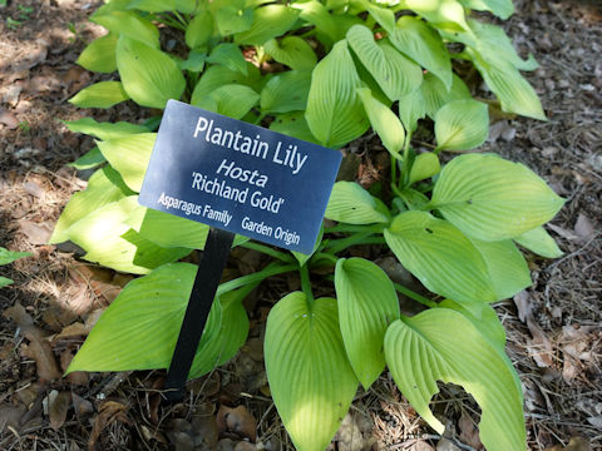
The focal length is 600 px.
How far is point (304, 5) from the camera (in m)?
0.82
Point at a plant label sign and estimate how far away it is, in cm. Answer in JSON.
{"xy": [240, 178], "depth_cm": 48.0}
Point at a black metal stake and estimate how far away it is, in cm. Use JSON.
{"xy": [197, 311], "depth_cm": 53.0}
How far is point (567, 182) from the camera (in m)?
0.86
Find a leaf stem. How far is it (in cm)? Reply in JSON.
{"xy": [256, 277], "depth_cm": 64.7}
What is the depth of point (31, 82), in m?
0.90
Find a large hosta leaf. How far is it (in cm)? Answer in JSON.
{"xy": [144, 323], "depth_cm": 56.4}
